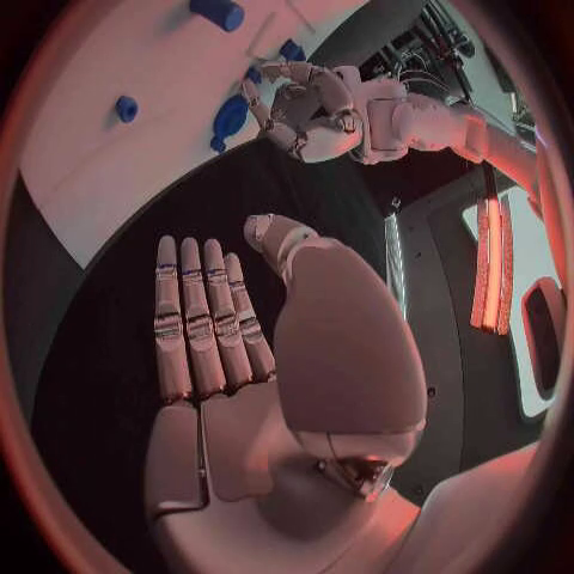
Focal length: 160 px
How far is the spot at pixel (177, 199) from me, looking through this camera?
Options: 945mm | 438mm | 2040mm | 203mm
203mm
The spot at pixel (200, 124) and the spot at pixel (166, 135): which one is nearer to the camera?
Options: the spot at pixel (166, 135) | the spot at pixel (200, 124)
the spot at pixel (166, 135)
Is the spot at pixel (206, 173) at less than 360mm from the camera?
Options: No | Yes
Yes
